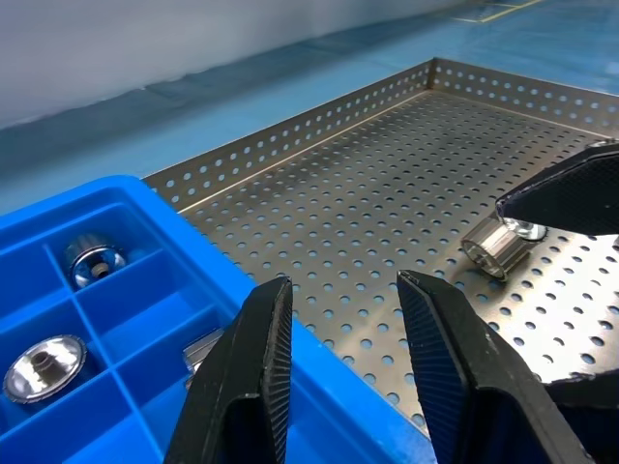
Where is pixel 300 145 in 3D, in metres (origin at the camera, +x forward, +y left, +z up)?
(0.376, 0.009, 0.088)

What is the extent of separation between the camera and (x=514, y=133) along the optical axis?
0.388 m

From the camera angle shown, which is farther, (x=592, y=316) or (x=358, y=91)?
(x=358, y=91)

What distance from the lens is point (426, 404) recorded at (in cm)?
8.0

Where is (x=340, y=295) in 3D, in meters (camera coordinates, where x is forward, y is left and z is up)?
(0.232, -0.019, -0.037)

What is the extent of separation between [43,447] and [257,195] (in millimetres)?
216

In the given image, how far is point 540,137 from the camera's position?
38.0cm

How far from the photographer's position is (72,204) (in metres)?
0.228

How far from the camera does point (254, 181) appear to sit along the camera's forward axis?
0.341 m

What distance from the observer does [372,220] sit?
288 mm

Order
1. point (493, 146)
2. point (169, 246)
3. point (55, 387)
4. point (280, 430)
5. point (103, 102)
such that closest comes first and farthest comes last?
point (280, 430) → point (55, 387) → point (169, 246) → point (493, 146) → point (103, 102)

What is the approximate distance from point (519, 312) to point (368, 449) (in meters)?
0.147

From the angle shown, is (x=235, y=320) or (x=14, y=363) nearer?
(x=235, y=320)

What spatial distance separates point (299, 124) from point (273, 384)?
0.329 metres

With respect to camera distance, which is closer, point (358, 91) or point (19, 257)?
point (19, 257)

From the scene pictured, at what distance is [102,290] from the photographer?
0.198 meters

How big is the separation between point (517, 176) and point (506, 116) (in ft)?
0.405

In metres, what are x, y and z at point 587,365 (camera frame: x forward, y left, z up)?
(0.196, -0.145, -0.068)

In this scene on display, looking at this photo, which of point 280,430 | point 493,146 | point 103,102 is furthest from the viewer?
point 103,102

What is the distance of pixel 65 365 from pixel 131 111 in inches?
15.49

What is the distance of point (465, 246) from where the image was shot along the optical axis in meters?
0.252

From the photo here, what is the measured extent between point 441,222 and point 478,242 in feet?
0.156

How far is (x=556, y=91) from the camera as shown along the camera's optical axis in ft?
1.271
